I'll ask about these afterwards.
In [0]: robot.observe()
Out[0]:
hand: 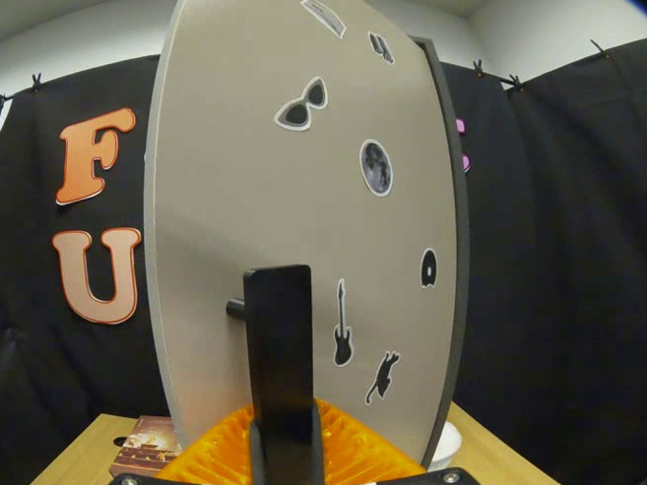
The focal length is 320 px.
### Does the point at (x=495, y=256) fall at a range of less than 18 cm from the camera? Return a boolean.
False

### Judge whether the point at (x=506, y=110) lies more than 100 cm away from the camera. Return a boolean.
False

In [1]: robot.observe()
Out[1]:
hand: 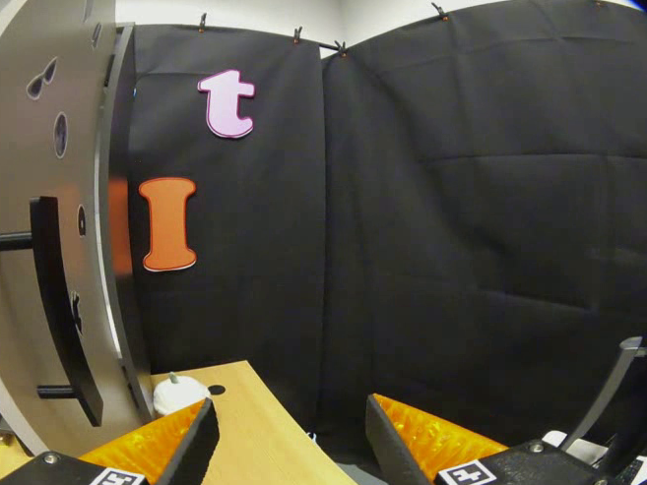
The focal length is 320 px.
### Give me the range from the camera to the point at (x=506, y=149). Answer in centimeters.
The point at (x=506, y=149) lies at roughly 27 cm from the camera.

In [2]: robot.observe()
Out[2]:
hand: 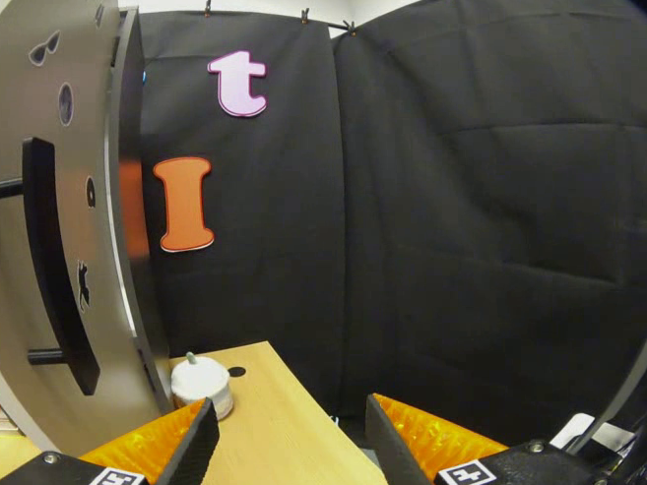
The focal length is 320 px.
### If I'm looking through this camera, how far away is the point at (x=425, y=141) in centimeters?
From the lens, the point at (x=425, y=141) is about 36 cm away.

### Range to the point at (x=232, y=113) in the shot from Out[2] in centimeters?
The camera's distance to the point at (x=232, y=113) in the shot from Out[2] comes out to 37 cm.

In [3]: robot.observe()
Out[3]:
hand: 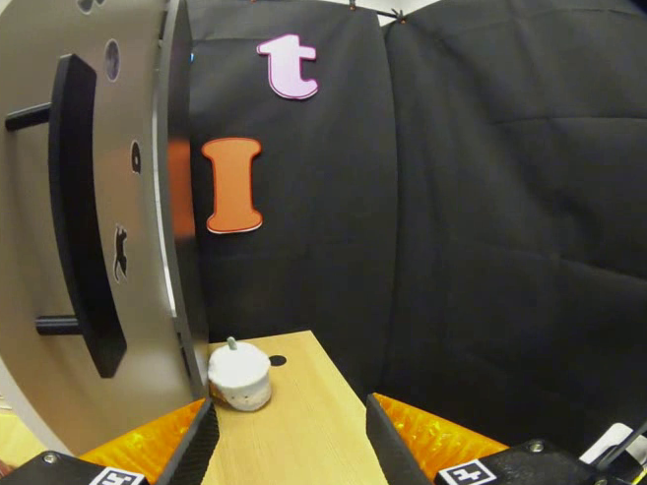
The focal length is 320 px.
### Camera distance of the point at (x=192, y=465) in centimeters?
The camera's distance to the point at (x=192, y=465) comes out to 8 cm.

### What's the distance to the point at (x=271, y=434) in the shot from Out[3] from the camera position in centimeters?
The point at (x=271, y=434) in the shot from Out[3] sits 25 cm from the camera.

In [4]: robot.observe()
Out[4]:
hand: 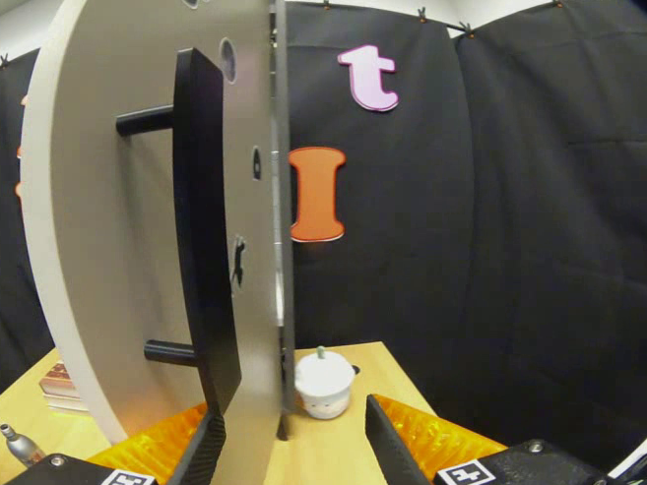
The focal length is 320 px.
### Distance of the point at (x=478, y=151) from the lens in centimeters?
Along the camera's viewing axis, the point at (x=478, y=151) is 42 cm out.

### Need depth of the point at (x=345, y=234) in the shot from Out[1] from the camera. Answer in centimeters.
Relative to the camera, the point at (x=345, y=234) in the shot from Out[1] sits at a depth of 48 cm.

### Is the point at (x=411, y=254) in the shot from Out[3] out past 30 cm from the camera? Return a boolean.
True

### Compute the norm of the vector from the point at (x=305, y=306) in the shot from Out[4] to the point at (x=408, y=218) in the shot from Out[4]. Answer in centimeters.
The estimated distance from the point at (x=408, y=218) in the shot from Out[4] to the point at (x=305, y=306) in the shot from Out[4] is 20 cm.

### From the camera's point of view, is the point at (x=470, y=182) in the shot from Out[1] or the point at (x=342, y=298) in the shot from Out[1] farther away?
Of the point at (x=342, y=298) in the shot from Out[1] and the point at (x=470, y=182) in the shot from Out[1], the camera is farther from the point at (x=342, y=298) in the shot from Out[1].

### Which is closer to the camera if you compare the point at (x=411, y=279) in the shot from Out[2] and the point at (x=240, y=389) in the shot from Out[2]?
Measured from the camera, the closer of the point at (x=411, y=279) in the shot from Out[2] and the point at (x=240, y=389) in the shot from Out[2] is the point at (x=240, y=389) in the shot from Out[2].

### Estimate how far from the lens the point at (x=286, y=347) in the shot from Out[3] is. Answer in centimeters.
The camera's distance to the point at (x=286, y=347) in the shot from Out[3] comes out to 40 cm.

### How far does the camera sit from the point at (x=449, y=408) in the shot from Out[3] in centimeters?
The point at (x=449, y=408) in the shot from Out[3] is at a depth of 39 cm.

